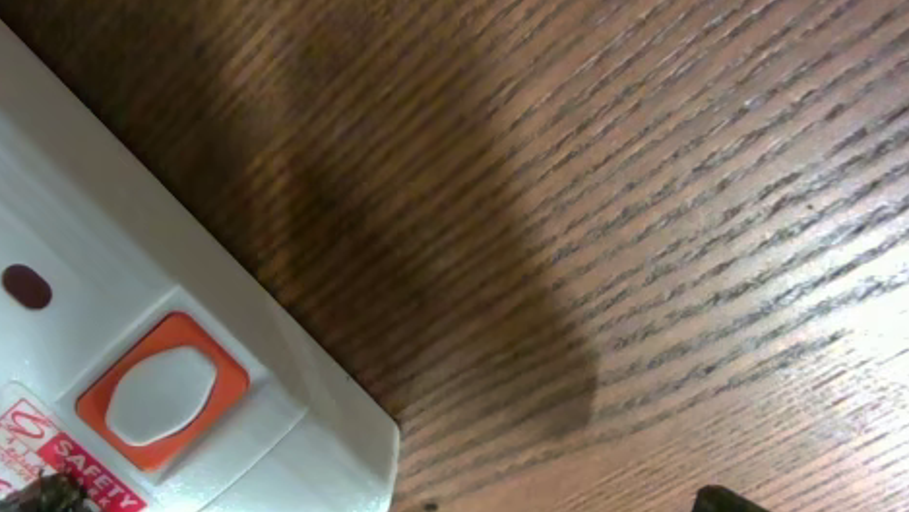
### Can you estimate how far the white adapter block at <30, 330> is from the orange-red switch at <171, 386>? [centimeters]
Roughly 2.1 cm.

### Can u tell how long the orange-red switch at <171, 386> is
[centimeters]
It's about 2.2 cm long.

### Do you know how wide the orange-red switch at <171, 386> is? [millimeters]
roughly 16 mm

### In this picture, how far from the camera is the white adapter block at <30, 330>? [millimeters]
Close to 87 mm.

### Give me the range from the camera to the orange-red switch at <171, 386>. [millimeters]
Close to 90 mm.

